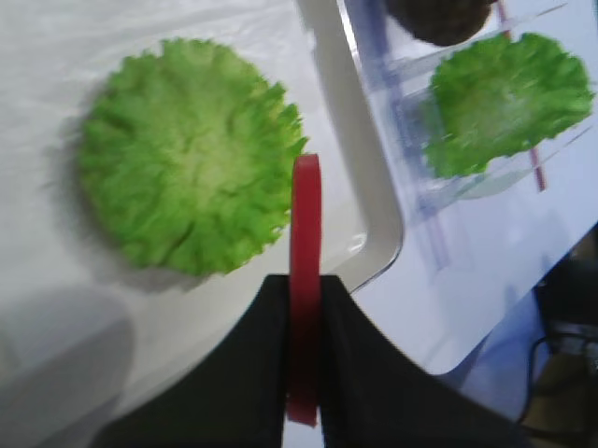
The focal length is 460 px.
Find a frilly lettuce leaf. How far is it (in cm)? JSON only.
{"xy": [187, 160], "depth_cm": 22.5}
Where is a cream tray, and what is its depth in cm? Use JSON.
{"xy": [375, 205], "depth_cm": 31.0}
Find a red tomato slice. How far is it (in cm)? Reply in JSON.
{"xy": [306, 225], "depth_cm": 10.2}
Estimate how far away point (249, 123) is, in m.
0.25
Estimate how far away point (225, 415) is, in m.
0.06
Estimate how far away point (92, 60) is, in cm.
22.1
